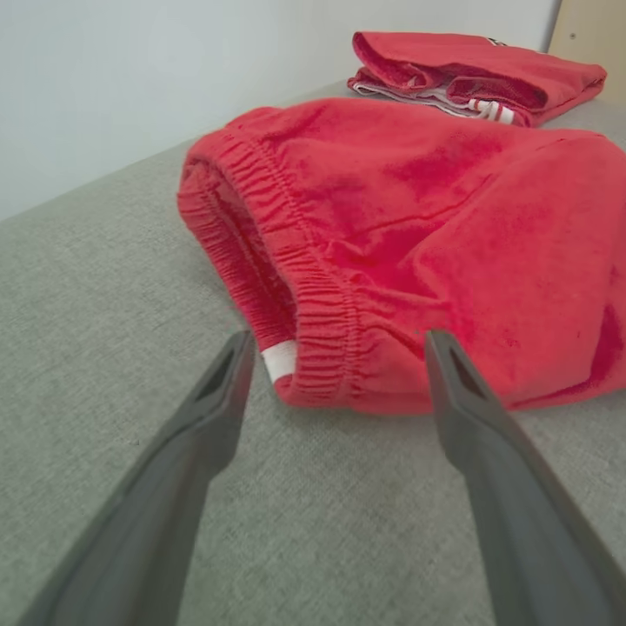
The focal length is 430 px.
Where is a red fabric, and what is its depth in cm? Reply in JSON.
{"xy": [540, 83], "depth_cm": 32.4}
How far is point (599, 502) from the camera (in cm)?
14.8
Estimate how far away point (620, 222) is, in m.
0.17
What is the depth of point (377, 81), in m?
0.38
